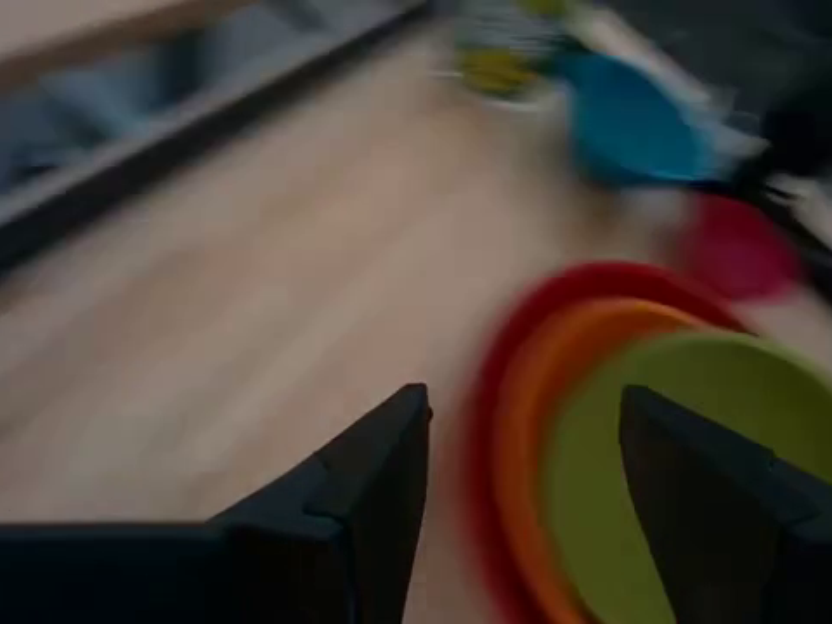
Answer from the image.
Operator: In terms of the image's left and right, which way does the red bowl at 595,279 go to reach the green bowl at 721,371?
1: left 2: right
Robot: 2
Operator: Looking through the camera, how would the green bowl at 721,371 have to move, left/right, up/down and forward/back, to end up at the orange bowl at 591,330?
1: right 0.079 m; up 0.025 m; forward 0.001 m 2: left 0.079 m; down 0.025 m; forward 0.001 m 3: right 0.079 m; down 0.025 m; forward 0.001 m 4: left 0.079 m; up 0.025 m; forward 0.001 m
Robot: 4
